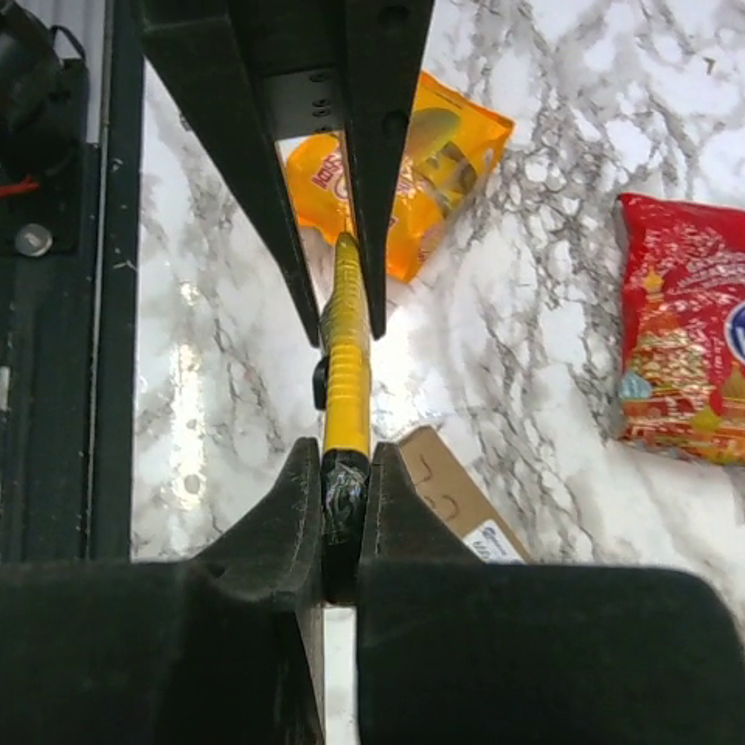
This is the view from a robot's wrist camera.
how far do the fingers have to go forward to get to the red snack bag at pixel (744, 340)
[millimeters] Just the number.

239

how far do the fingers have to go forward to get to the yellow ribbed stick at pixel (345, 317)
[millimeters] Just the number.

42

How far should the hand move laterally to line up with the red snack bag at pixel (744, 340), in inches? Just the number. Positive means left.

-11.5

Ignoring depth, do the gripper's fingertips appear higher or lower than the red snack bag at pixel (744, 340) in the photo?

lower

